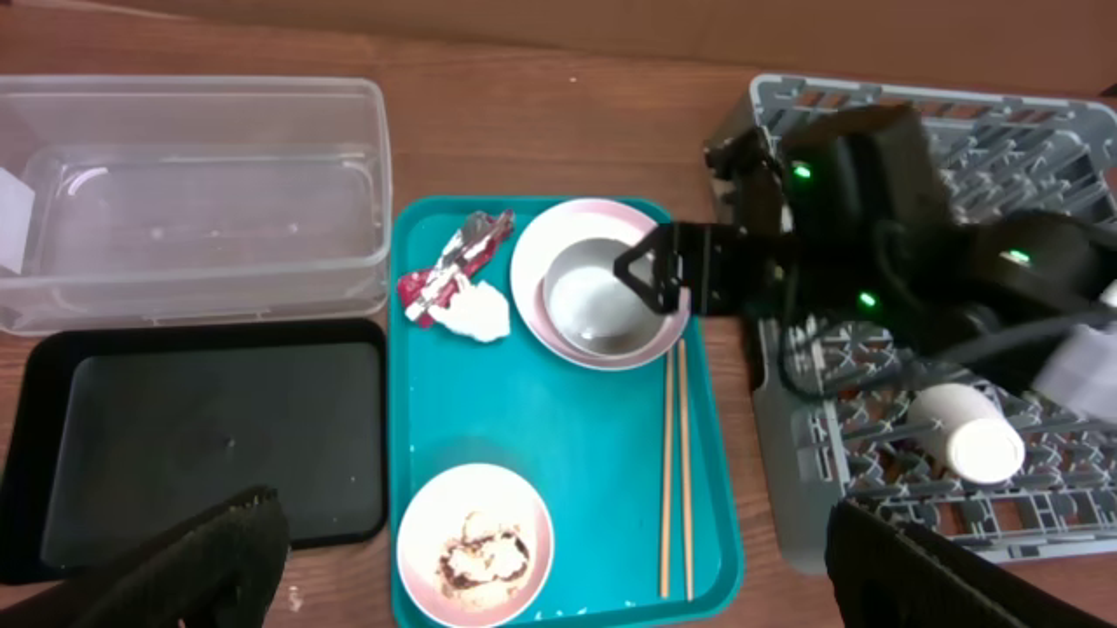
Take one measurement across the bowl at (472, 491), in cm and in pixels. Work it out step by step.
Physical span ≈ 12.1 cm
Opposite edges: (397, 546), (552, 546)
Span in the image = 552 - 397 = 155 px
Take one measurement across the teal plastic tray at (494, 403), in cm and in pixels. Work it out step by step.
Physical span ≈ 30.4 cm
Opposite edges: (390, 412), (714, 412)
Span in the image = 714 - 390 = 324 px
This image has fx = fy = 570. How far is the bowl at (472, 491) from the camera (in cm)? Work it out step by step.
Depth = focal length · physical span / span in the image = 570 · 12.1 / 155 = 44.5 cm
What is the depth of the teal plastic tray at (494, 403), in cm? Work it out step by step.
Depth = focal length · physical span / span in the image = 570 · 30.4 / 324 = 53.5 cm
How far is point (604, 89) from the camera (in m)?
0.690
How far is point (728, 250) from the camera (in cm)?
39.3
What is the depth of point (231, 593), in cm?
8.1
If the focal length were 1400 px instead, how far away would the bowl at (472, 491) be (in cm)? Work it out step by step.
Depth = focal length · physical span / span in the image = 1400 · 12.1 / 155 = 109.3 cm
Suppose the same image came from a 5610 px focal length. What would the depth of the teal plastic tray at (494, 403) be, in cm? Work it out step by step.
Depth = focal length · physical span / span in the image = 5610 · 30.4 / 324 = 526.4 cm
